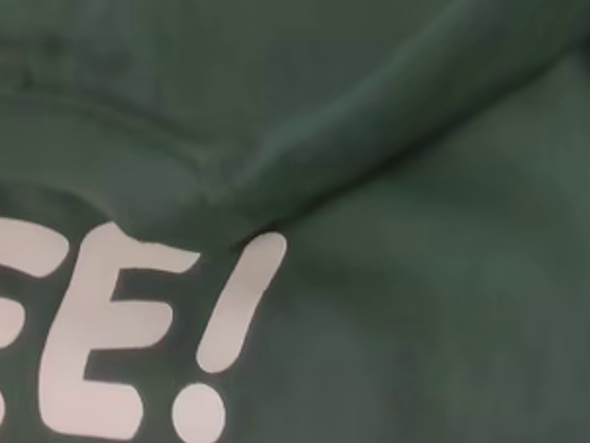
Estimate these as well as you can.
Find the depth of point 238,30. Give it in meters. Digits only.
0.300
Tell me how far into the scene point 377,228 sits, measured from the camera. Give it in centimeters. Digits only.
26.1
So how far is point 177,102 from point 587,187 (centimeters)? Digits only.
11.4
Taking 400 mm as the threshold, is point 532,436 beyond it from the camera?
Nope.
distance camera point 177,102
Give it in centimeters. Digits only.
30.4
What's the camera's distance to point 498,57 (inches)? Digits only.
9.3
